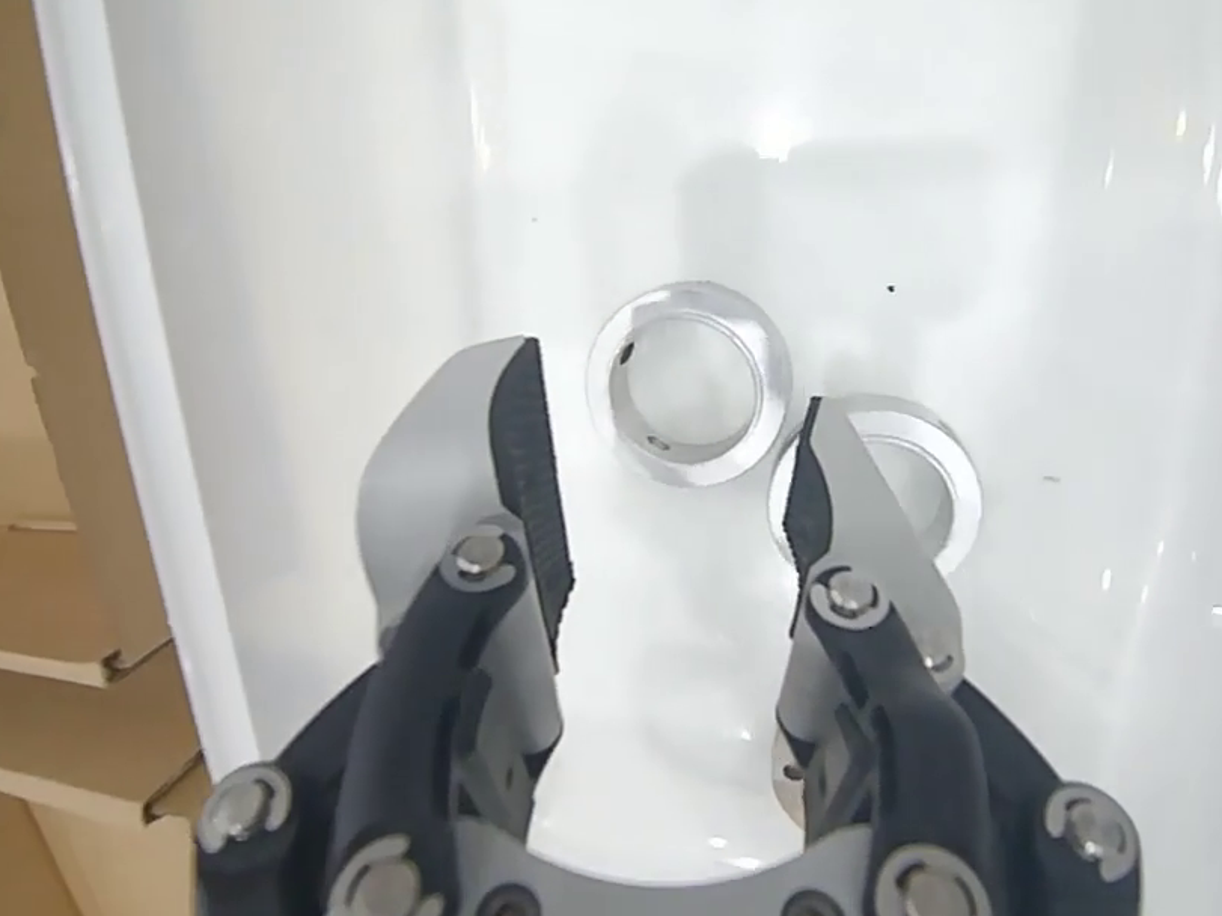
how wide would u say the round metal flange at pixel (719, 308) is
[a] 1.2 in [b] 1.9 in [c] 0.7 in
b
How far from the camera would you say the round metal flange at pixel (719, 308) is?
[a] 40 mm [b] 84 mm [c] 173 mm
c
